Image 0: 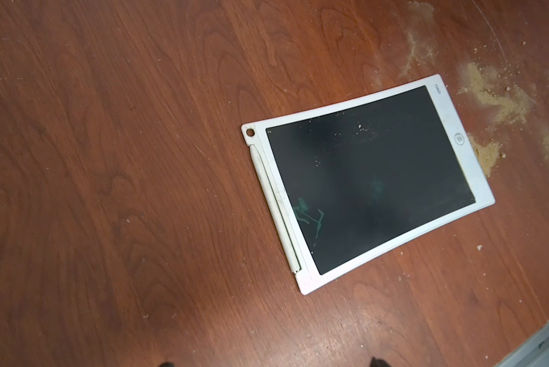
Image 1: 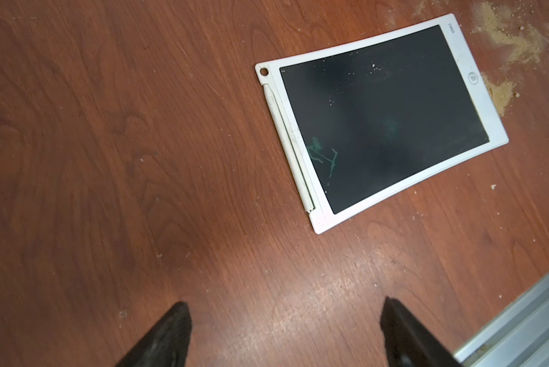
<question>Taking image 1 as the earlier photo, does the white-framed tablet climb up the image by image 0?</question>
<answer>No.</answer>
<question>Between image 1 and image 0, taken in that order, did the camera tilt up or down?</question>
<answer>Up.</answer>
